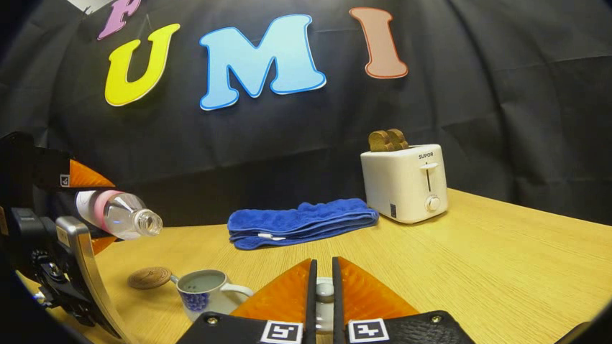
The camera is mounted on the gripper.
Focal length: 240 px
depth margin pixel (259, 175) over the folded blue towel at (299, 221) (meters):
0.155
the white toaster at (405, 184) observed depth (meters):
0.397
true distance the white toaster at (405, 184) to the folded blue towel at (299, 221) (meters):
0.238
